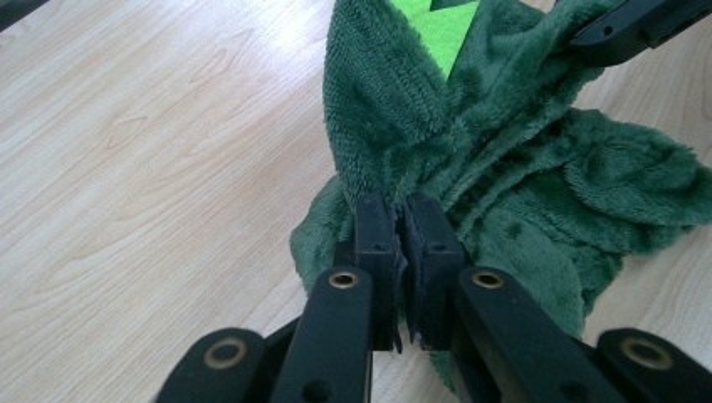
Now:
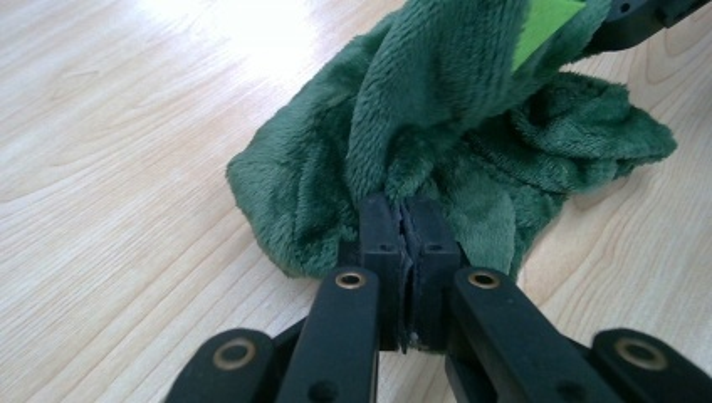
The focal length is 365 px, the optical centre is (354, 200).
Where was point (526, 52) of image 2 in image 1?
moved
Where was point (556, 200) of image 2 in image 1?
[616, 261]
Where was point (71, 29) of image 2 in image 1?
[115, 70]
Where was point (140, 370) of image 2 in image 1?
out of view
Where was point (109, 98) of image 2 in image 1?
[162, 146]
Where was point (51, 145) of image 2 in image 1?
[114, 198]
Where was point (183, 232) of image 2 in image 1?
[251, 289]
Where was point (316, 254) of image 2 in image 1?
hidden
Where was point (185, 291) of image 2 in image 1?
hidden
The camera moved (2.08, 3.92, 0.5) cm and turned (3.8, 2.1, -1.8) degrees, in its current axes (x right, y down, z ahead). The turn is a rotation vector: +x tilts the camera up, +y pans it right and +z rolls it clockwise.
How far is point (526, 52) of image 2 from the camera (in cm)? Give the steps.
Same point in image 1: it moved, so can't triangulate
Depth ≈ 11.6 cm
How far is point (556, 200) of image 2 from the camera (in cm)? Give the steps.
Same point in image 1: (616, 261)
Lens distortion: small
With the camera's turn undone = (616, 261) rotated by (-3.8, -2.1, 1.8) degrees = (597, 292)
Parallax in y = 292 - 200 = 92 px
Pixels from centre = 292 - 200 = 92 px
Depth = (focal length · move down - pixels from centre · move ahead) / parallax = (365 · 3.92 - 92 · 0.5) / 92 = (1430.8 - 46) / 92 = 1384.8 / 92 = 15.1 cm
